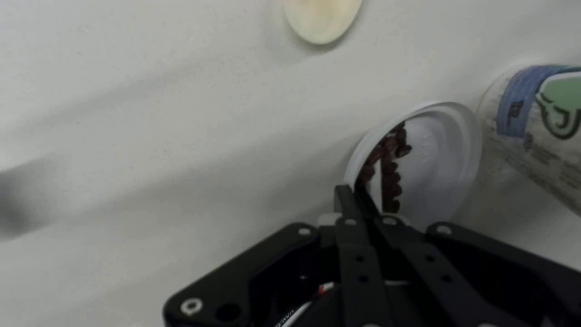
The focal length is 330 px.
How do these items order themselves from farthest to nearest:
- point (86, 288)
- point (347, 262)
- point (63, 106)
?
point (86, 288) → point (63, 106) → point (347, 262)

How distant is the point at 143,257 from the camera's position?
0.196m

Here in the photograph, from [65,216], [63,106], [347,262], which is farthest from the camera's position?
[65,216]

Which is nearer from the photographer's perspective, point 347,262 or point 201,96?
point 347,262

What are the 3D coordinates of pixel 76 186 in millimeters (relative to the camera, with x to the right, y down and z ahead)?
(-108, 11, 167)

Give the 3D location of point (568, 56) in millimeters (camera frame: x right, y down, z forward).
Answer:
(172, -68, 208)

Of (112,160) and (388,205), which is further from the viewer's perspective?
(388,205)

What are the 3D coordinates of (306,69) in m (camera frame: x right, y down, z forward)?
(0.007, -0.049, 0.169)

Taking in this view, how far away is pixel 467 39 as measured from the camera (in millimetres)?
184

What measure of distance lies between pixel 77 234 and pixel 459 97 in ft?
0.756

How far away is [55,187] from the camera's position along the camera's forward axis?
165 millimetres

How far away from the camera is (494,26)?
0.185m

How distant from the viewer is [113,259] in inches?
7.53

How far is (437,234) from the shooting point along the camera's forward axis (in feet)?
0.387

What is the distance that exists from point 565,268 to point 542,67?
0.137 meters

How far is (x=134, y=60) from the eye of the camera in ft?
0.485

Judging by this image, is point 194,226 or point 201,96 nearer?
point 201,96

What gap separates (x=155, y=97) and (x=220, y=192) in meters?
0.062

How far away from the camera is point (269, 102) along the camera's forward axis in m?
0.172

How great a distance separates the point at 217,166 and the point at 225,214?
3.2 centimetres

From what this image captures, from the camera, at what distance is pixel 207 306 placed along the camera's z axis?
85 mm

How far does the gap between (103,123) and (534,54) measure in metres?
0.243

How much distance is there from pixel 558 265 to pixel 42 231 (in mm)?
222
